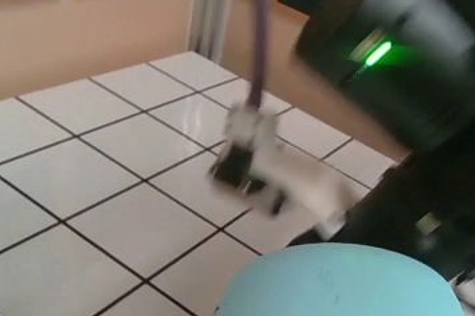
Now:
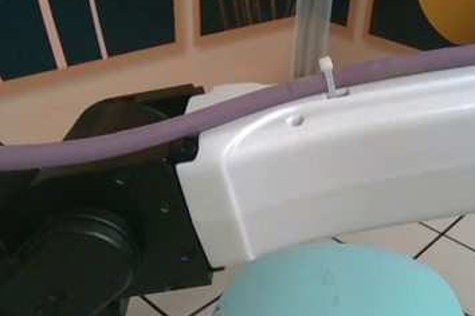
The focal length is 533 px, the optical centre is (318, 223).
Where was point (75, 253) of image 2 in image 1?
out of view
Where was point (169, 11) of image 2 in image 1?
out of view
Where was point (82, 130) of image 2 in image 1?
out of view
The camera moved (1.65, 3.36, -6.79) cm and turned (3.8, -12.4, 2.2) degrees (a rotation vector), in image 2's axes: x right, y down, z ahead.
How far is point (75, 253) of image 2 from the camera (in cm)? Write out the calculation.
Match in image 1: out of view, so can't triangulate
Estimated depth ≈ 17.8 cm
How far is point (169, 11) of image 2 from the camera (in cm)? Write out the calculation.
Match in image 1: out of view, so can't triangulate
Estimated depth ≈ 68.7 cm
